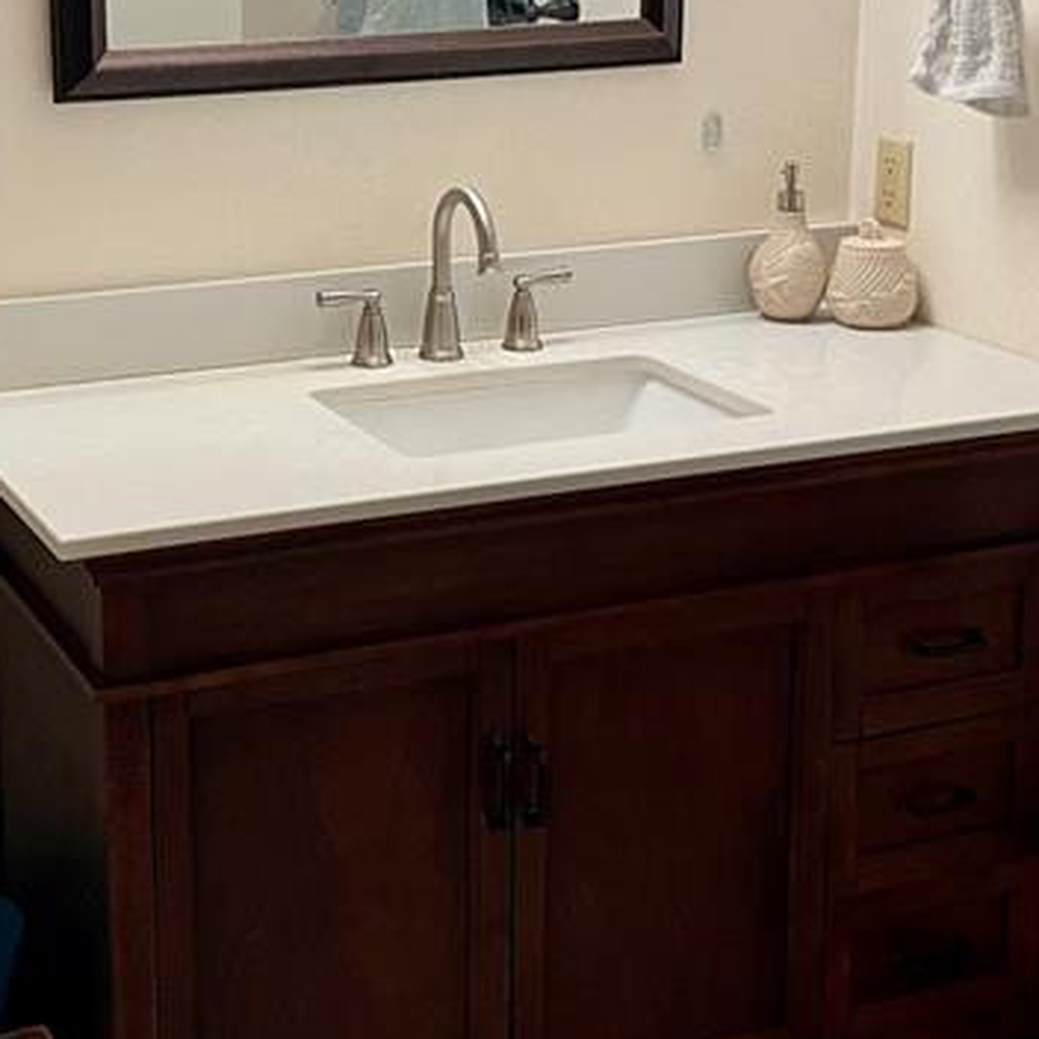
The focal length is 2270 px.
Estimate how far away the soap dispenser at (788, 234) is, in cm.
295.3
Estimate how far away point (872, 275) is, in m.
2.879
